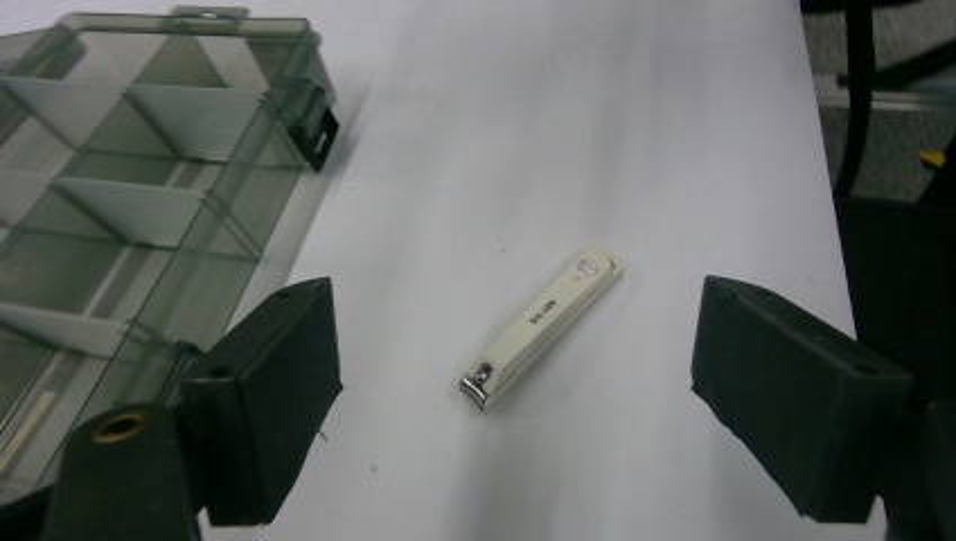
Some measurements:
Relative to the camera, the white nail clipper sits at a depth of 0.160 m.
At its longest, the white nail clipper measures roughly 0.069 m.
